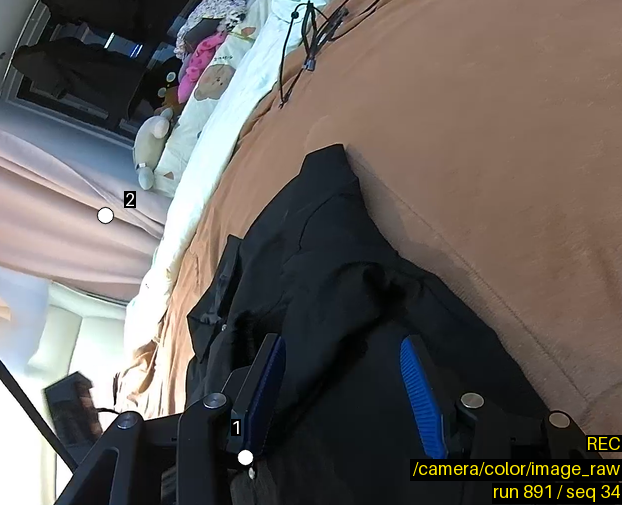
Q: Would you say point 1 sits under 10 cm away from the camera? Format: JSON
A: {"result": true}
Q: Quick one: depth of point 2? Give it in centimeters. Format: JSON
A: {"result_cm": 131.6}
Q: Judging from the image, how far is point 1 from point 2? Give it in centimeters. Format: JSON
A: {"result_cm": 162.6}
